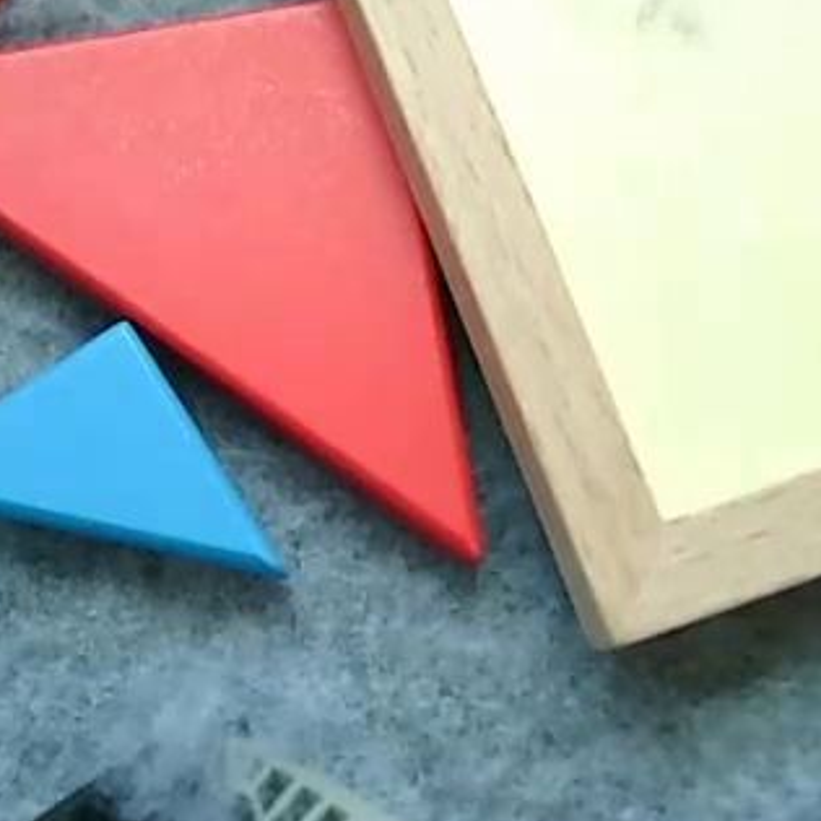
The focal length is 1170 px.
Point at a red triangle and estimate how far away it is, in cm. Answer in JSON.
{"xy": [206, 170], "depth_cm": 13.4}
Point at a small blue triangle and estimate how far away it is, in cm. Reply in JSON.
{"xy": [94, 453], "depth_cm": 13.2}
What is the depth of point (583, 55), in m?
0.14
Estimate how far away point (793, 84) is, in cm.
13.6
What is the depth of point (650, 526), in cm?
12.2
